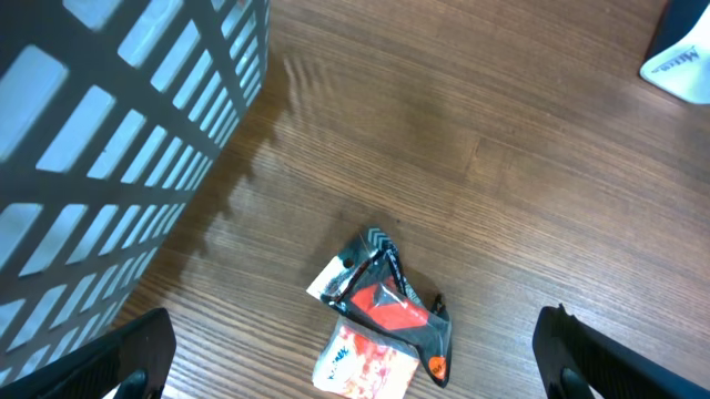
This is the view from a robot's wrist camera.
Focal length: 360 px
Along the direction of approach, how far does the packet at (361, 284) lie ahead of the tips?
About 17 centimeters, forward only.
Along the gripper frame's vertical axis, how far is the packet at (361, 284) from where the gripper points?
Go 12 centimeters down.
